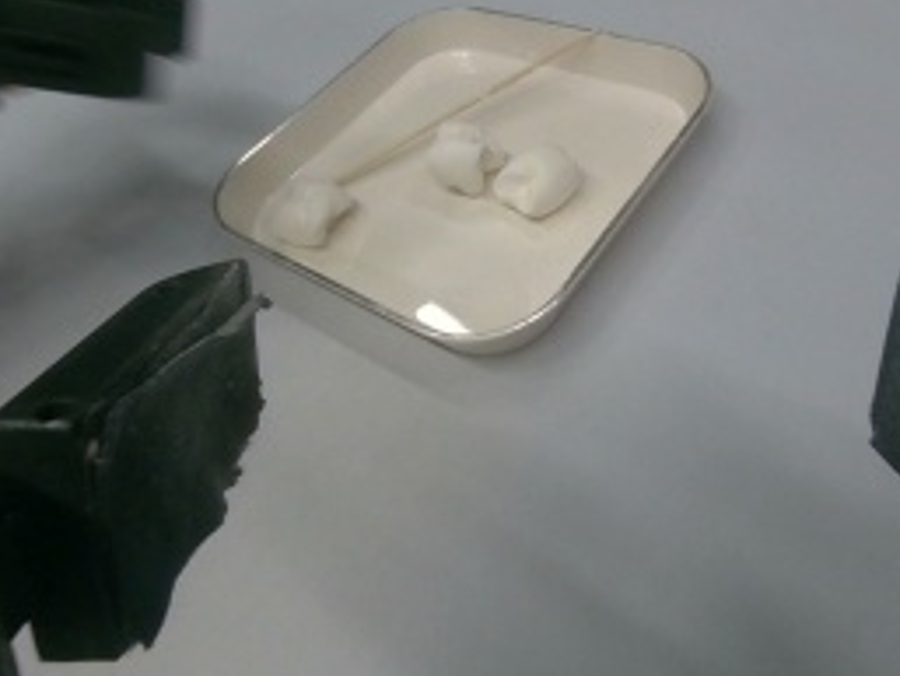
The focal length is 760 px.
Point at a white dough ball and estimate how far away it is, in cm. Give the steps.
Position in the image: (537, 180)
Edges: (512, 206), (564, 154)
Span in pixels = sqrt((564 - 512)^2 + (206 - 154)^2) = 74 px
Actual span ≈ 2.5 cm
Distance from the camera = focal length * actual span / span in pixels = 760 * 2.5 / 74 = 25.7 cm
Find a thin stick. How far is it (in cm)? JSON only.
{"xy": [404, 145], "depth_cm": 31.0}
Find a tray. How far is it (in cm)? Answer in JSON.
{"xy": [467, 271], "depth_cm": 25.6}
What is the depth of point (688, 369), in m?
0.216
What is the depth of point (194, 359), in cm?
7.6
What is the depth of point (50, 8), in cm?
21.6
